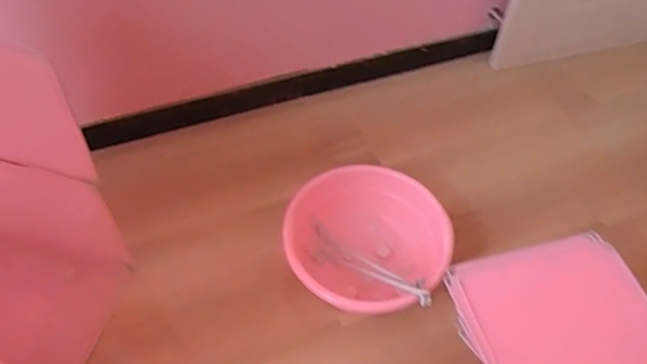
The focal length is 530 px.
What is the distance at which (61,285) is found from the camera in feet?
4.857

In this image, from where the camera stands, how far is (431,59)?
190.5 centimetres

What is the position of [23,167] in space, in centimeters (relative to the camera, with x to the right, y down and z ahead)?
(-73.0, -3.5, 128.7)

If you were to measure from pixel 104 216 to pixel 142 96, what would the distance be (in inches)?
13.35

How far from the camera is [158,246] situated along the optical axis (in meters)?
1.458

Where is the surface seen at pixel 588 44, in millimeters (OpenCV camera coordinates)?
(972, -505, 1940)

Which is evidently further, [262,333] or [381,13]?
[381,13]

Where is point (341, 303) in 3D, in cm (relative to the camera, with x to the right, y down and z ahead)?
(4.1, 28.0, 122.1)

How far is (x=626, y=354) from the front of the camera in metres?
1.016

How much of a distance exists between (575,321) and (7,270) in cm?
139.7

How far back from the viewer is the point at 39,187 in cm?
135.1

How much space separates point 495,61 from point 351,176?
34.56 inches

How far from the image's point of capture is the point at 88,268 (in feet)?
4.911

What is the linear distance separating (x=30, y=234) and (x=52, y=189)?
0.553 ft

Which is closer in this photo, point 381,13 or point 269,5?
point 269,5

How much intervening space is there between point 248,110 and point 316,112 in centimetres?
22.2

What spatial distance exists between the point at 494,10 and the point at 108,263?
5.012 feet

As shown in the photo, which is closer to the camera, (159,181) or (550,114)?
(159,181)

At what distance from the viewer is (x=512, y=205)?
1.540 m

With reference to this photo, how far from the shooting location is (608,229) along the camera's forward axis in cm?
151.8

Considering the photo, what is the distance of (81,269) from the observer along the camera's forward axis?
1.494 m

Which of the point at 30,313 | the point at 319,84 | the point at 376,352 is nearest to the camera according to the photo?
the point at 376,352

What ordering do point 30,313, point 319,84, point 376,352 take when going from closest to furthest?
1. point 376,352
2. point 30,313
3. point 319,84
